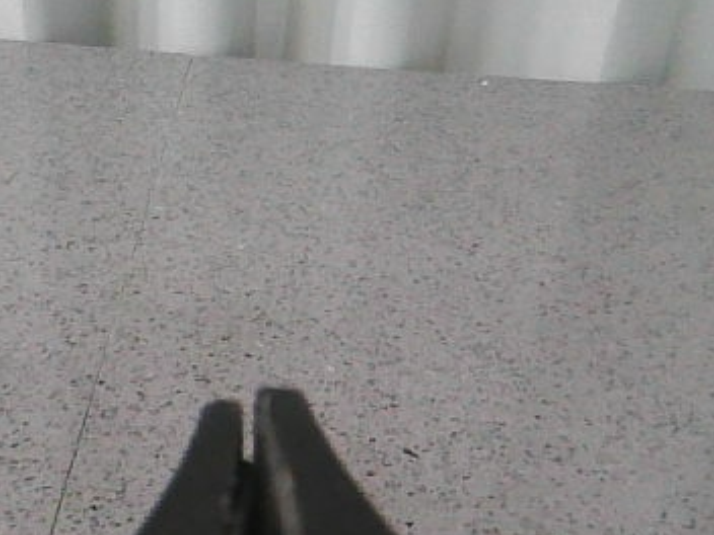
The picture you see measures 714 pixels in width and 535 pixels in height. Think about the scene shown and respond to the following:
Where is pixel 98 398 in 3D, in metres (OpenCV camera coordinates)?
(-0.101, 0.051, 0.386)

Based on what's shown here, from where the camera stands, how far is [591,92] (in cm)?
68.9

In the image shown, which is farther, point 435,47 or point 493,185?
point 435,47

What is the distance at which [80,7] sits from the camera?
66.8cm

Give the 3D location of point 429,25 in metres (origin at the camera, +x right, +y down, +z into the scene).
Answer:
(0.050, -0.167, 0.692)

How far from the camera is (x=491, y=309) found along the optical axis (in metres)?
0.468

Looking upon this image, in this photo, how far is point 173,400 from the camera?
1.283 ft

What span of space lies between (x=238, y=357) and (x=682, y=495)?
174 millimetres

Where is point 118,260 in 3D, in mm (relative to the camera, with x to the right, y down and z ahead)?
(-112, -3, 462)

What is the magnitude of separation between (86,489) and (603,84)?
1.580 ft

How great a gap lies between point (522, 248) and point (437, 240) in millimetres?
42

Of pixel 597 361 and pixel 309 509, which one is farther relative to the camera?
pixel 597 361

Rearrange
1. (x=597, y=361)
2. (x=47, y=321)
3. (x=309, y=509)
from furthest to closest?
(x=597, y=361)
(x=47, y=321)
(x=309, y=509)

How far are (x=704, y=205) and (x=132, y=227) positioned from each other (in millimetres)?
311

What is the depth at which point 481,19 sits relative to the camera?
2.321 feet

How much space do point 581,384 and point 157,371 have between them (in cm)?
17.5

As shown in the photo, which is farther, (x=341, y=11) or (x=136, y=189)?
(x=341, y=11)

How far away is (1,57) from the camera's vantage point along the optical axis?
635 mm

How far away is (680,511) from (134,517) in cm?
19.3

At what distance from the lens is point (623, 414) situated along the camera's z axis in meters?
0.420

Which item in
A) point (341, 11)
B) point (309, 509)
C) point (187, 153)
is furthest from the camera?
point (341, 11)

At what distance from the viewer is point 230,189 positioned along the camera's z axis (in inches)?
20.83

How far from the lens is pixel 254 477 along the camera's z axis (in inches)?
3.72
